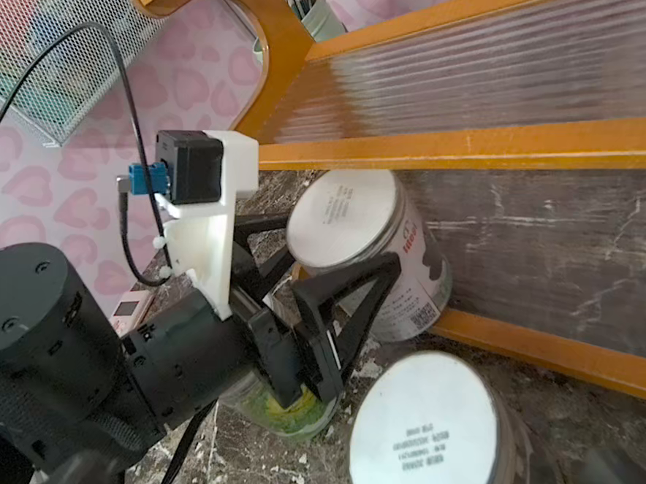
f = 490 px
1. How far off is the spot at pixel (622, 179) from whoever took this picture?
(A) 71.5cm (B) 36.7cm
B
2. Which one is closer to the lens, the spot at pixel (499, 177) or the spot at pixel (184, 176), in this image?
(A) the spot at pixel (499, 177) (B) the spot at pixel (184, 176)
B
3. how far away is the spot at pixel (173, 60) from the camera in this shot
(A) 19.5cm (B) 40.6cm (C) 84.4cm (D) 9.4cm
C
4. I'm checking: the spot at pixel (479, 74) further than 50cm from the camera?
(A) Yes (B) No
B
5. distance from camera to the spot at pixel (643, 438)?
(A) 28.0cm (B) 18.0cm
A
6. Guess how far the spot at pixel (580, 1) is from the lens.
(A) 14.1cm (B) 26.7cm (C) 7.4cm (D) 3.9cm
B
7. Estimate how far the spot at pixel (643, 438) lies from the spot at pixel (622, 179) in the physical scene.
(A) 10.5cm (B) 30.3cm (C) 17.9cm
C
